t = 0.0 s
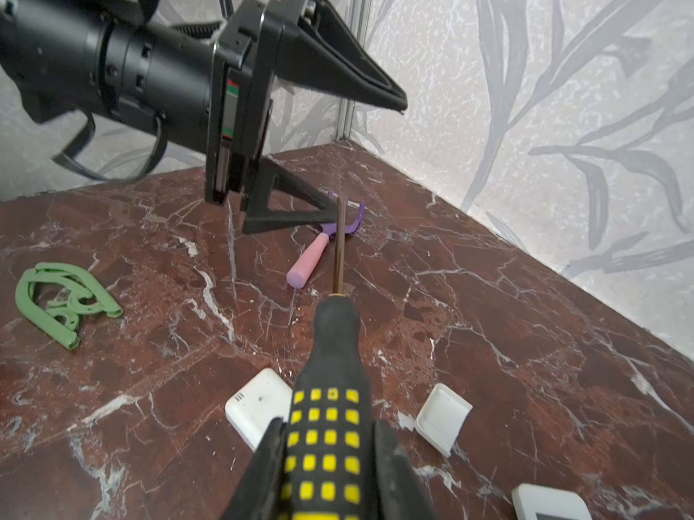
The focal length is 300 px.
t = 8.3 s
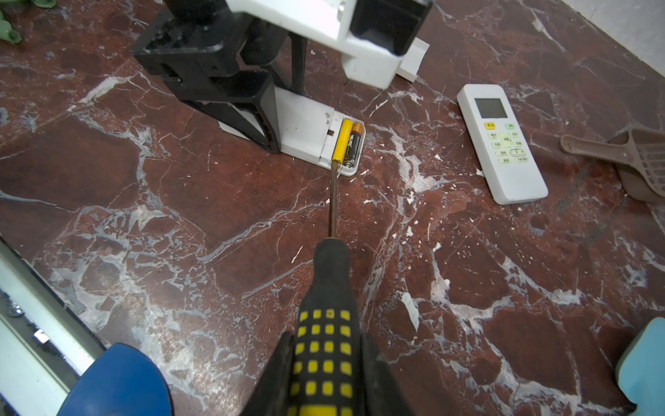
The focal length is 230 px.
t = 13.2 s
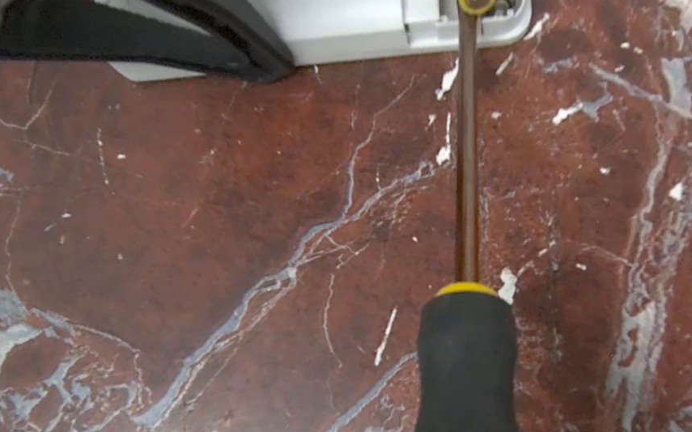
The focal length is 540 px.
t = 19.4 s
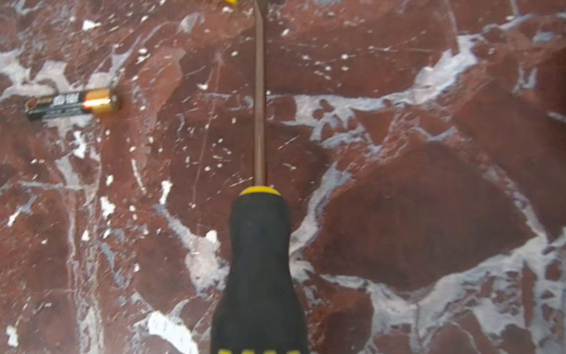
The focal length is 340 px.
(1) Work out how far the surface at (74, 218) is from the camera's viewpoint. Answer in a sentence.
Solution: The surface at (74, 218) sits about 15.0 cm away.
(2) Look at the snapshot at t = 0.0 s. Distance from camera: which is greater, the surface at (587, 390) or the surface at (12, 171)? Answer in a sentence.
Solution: That would be the surface at (12, 171).
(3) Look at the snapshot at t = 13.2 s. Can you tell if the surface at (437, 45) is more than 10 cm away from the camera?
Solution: Yes.
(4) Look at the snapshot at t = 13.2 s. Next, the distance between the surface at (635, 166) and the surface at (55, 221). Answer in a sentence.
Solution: It comes to 17.5 cm.
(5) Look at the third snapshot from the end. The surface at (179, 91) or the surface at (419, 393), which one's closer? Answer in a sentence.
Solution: The nearer one is the surface at (179, 91).
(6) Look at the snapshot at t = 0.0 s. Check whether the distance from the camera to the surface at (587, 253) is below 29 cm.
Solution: No.
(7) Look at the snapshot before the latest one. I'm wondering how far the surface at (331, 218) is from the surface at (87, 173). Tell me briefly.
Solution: Around 8.1 cm.
